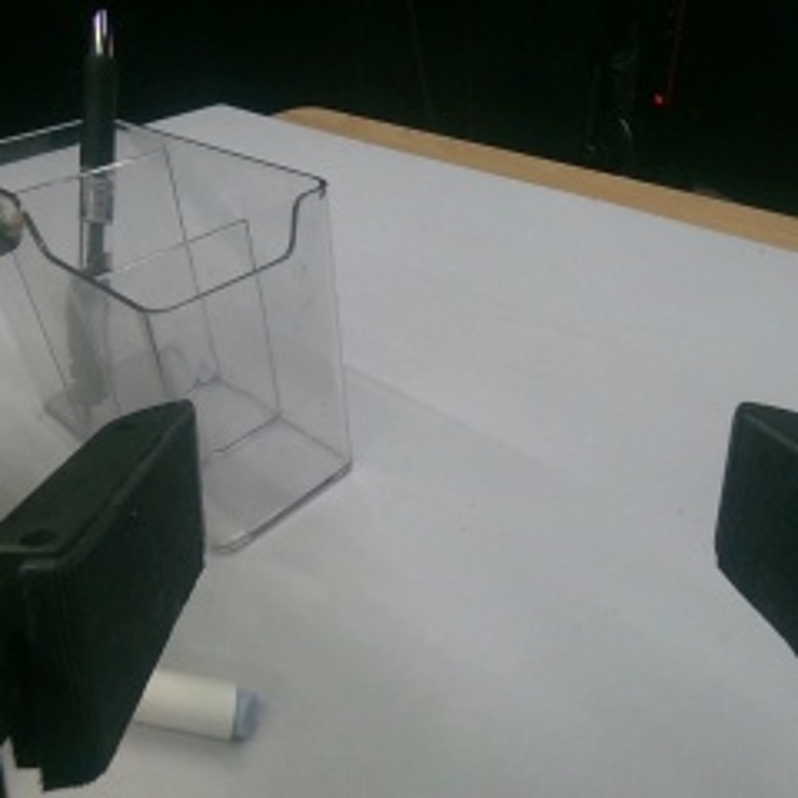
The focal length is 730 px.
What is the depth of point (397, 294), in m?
0.36
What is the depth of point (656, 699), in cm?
17.8
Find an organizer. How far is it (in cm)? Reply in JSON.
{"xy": [194, 320], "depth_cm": 17.8}
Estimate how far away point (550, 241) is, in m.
0.40
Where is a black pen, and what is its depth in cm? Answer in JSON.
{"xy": [101, 74], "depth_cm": 25.5}
